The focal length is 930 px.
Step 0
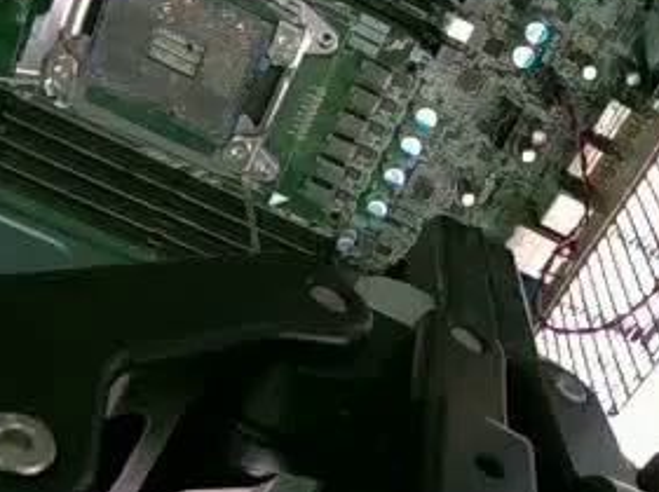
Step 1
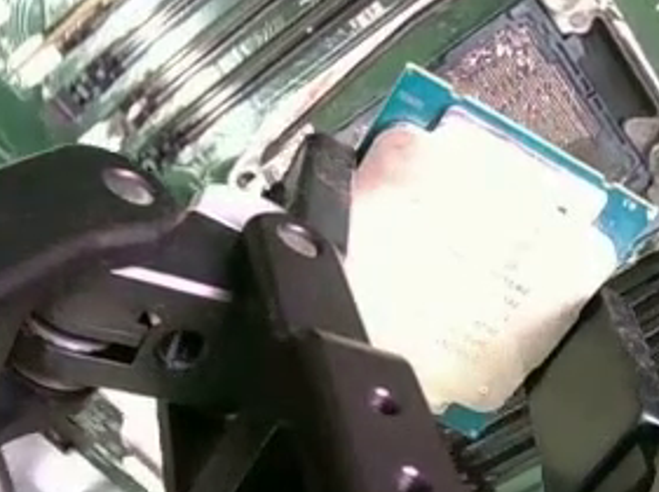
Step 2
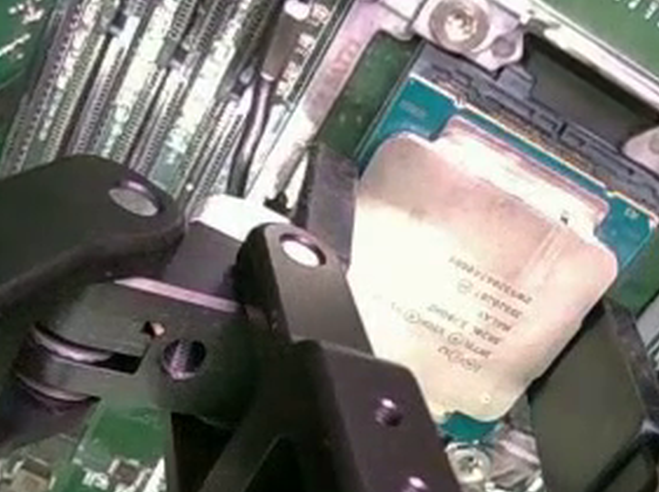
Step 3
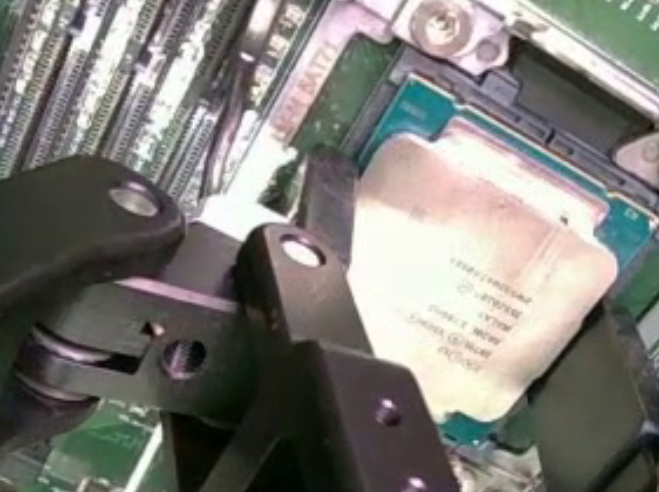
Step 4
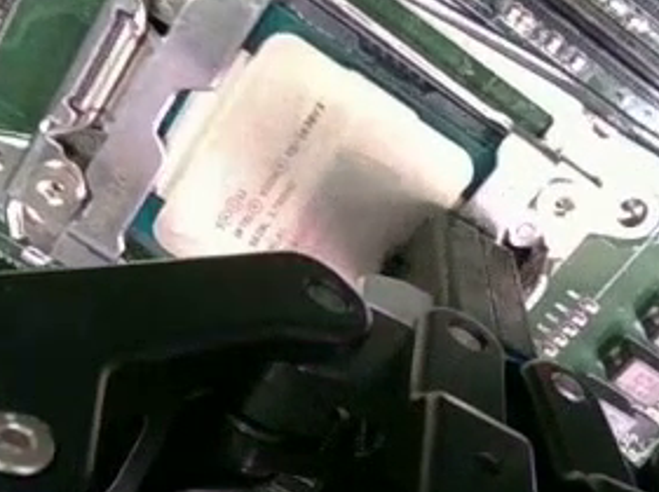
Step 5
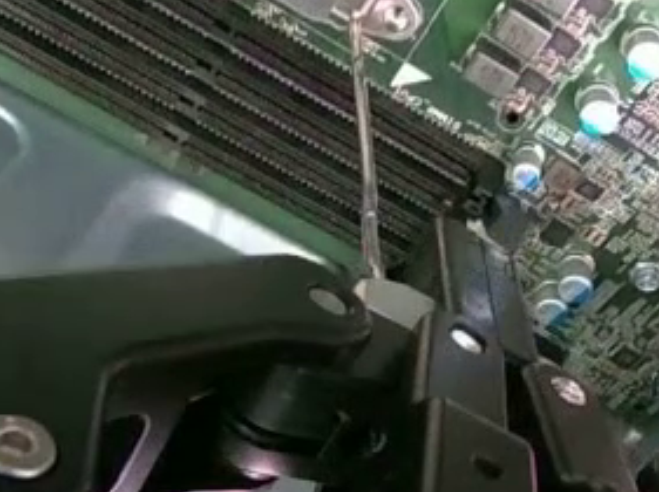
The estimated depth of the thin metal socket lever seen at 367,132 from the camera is 207 millimeters.
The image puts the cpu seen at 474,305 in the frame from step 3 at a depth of 148 millimeters.
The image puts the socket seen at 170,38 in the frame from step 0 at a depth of 349 millimeters.
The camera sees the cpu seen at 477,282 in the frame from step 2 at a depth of 155 millimeters.
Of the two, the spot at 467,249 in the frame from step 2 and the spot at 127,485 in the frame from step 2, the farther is the spot at 127,485 in the frame from step 2.
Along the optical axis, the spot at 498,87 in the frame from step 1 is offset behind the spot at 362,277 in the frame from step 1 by 53 millimeters.
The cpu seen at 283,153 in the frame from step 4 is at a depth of 151 millimeters.
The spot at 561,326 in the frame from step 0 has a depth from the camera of 325 millimeters.
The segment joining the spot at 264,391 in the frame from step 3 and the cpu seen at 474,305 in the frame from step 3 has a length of 59 millimeters.
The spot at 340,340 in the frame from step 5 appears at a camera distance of 110 millimeters.
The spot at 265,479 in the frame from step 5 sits 112 millimeters from the camera.
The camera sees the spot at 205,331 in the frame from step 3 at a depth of 109 millimeters.
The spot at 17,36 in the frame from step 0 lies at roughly 357 millimeters from the camera.
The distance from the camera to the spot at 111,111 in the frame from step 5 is 220 millimeters.
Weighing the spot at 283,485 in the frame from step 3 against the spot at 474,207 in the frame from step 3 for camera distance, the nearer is the spot at 283,485 in the frame from step 3.
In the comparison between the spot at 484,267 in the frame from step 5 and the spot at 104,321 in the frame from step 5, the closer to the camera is the spot at 104,321 in the frame from step 5.
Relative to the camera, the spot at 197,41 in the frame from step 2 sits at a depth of 150 millimeters.
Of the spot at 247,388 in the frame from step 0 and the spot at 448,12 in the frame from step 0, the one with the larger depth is the spot at 448,12 in the frame from step 0.
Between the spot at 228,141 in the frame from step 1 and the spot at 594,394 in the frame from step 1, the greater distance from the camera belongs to the spot at 228,141 in the frame from step 1.
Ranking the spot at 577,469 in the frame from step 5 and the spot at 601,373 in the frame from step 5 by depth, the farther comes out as the spot at 601,373 in the frame from step 5.
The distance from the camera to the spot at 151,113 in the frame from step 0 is 363 millimeters.
